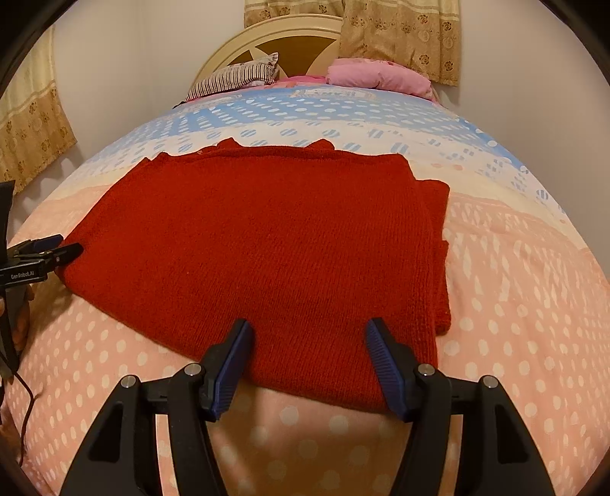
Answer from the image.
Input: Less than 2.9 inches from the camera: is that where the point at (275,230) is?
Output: No.
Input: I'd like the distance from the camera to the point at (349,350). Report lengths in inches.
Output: 4
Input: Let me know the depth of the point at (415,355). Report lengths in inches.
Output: 4
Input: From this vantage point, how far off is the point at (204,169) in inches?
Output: 10
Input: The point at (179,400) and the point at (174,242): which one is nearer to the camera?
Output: point at (179,400)
